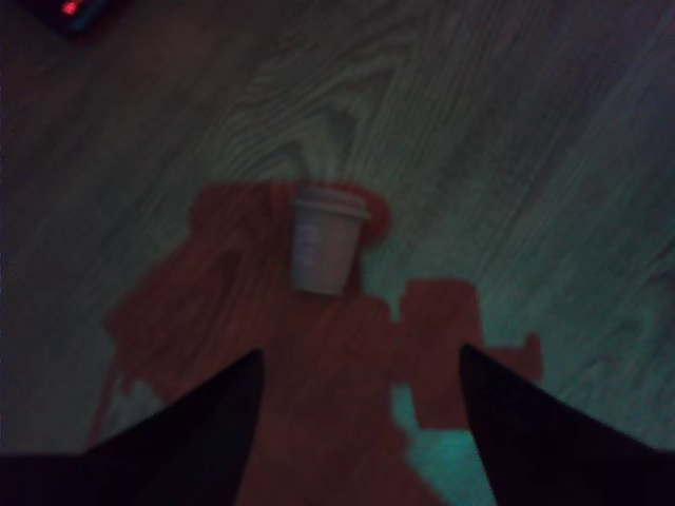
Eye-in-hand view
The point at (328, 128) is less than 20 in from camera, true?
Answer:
Yes
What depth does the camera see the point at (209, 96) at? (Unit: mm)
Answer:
Looks like 249 mm.
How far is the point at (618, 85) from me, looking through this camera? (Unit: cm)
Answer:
Roughly 23 cm.
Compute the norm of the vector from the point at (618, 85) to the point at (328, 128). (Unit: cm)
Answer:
I'd say 14 cm.
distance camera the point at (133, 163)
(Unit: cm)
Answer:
Roughly 25 cm from the viewpoint.
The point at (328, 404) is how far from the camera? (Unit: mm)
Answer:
215 mm.
